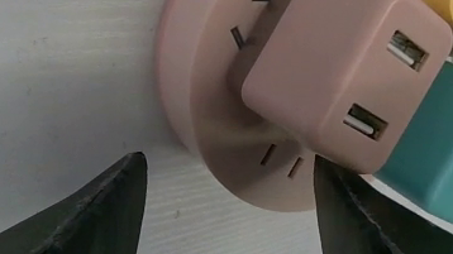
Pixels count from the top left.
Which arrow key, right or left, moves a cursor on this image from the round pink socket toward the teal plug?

Right.

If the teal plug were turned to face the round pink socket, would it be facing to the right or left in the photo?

Left.

